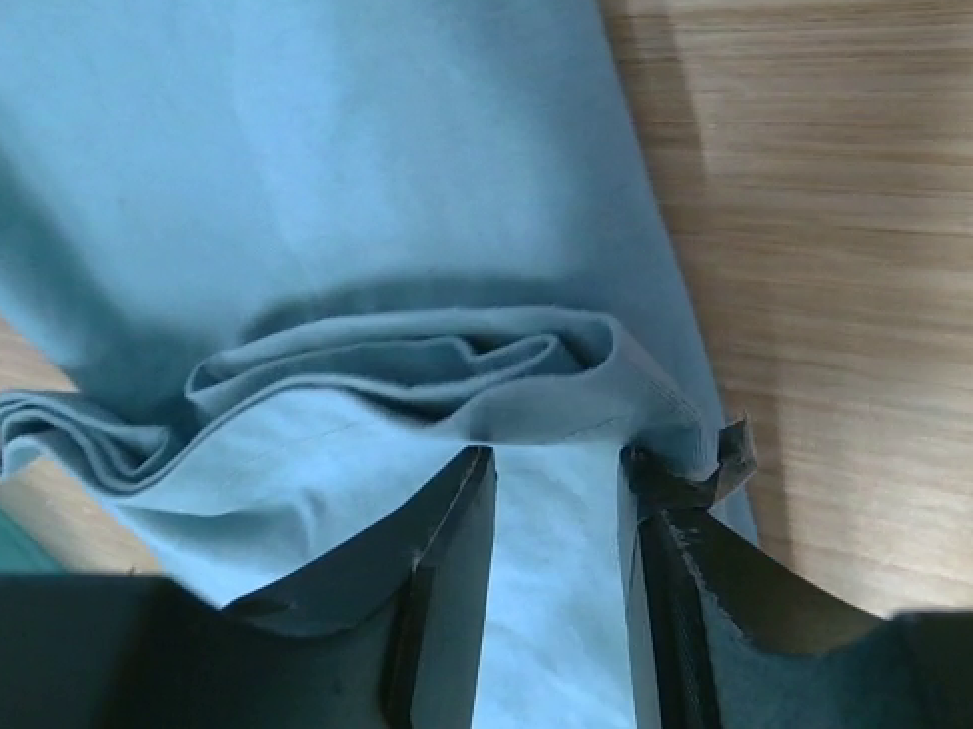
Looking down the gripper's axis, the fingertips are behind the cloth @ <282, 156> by 6 cm.
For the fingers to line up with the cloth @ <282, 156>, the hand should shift 6 cm left.
